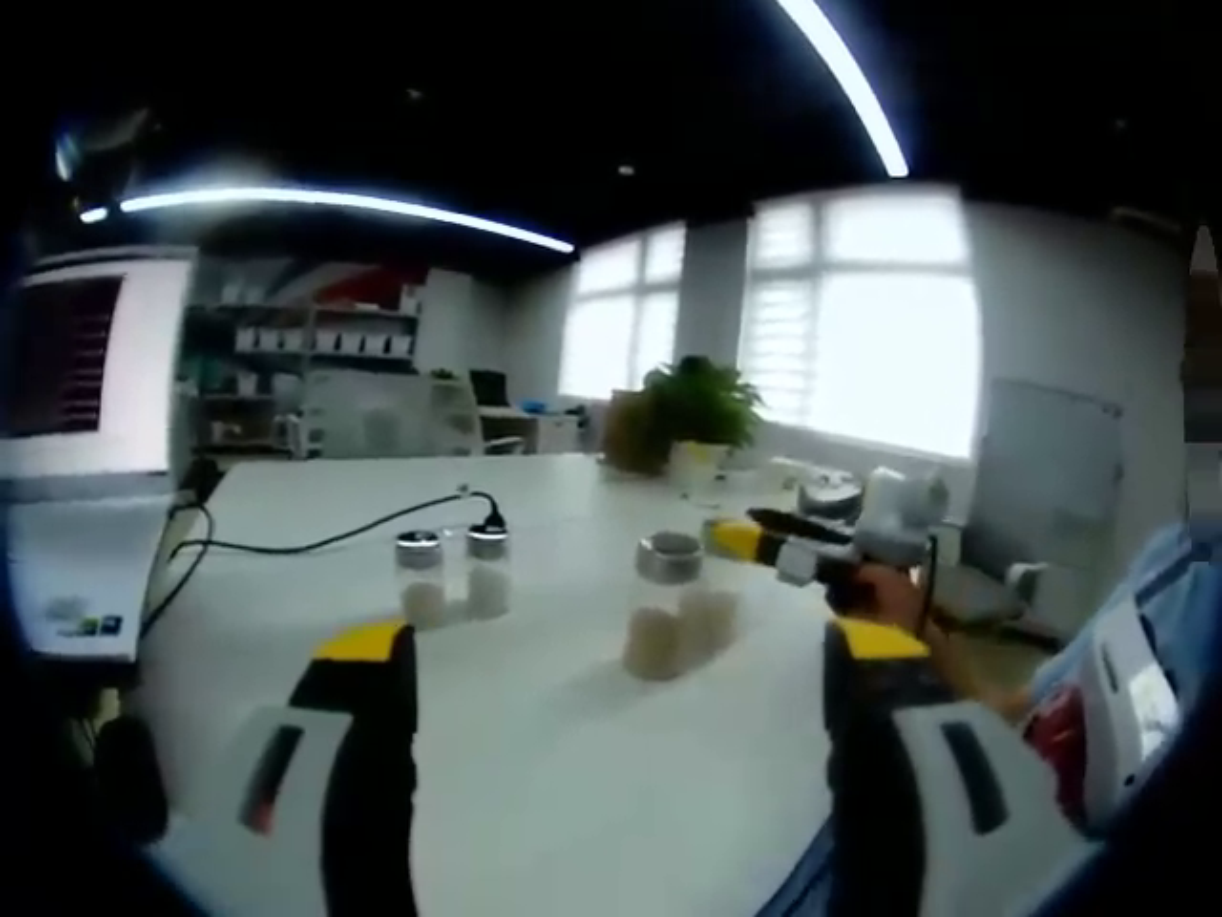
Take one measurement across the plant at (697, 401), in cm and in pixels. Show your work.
Physical size ≈ 32.1 cm
Endpoints: (650, 404), (761, 398)
Apparent size = √((761 - 650)² + (404 - 398)²) = 111 px
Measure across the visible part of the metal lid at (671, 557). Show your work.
Physical size ≈ 5.1 cm
Endpoints: (636, 557), (701, 557)
Apparent size = 701 - 636 = 65 px
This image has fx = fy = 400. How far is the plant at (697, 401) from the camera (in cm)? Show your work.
Distance from the camera = focal length · physical size / apparent size = 400 · 32.1 / 111 = 115.7 cm
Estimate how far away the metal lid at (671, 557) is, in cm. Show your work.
Distance from the camera = focal length · physical size / apparent size = 400 · 5.1 / 65 = 31.4 cm
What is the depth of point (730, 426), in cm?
108.6
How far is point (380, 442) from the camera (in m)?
1.294
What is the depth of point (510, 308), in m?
5.367
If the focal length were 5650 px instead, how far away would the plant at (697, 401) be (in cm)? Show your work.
Distance from the camera = focal length · physical size / apparent size = 5650 · 32.1 / 111 = 1633.9 cm
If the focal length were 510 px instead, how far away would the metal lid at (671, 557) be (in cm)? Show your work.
Distance from the camera = focal length · physical size / apparent size = 510 · 5.1 / 65 = 40.0 cm
